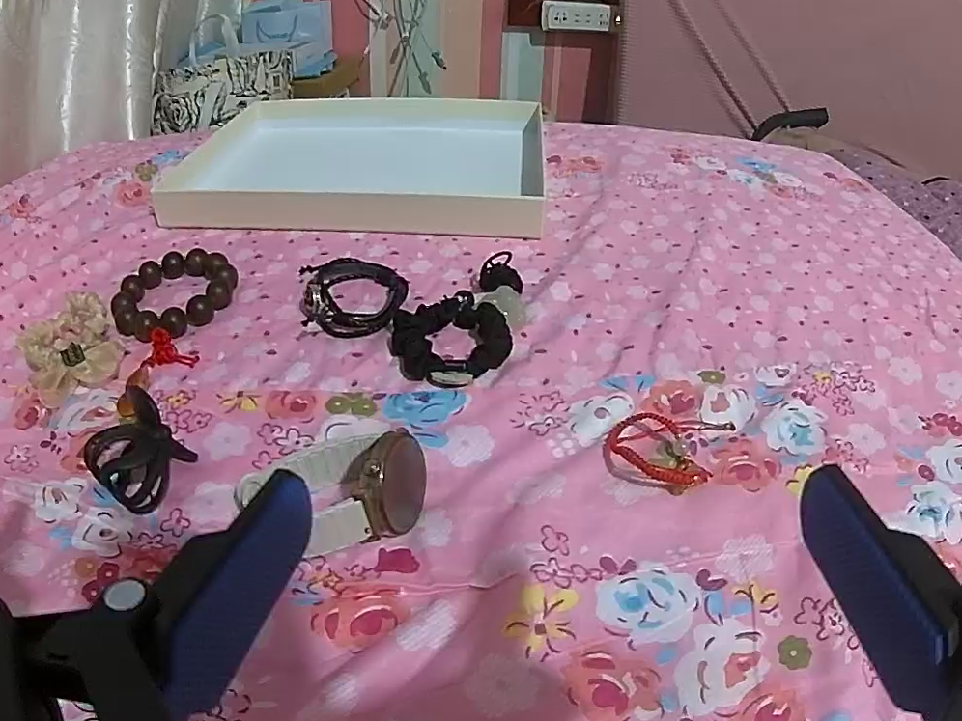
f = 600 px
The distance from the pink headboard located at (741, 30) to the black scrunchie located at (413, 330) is 1.075 m.
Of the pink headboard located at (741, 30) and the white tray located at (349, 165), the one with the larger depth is the pink headboard.
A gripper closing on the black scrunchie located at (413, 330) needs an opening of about 0.064 m.
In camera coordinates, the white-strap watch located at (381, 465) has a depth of 0.219 m.
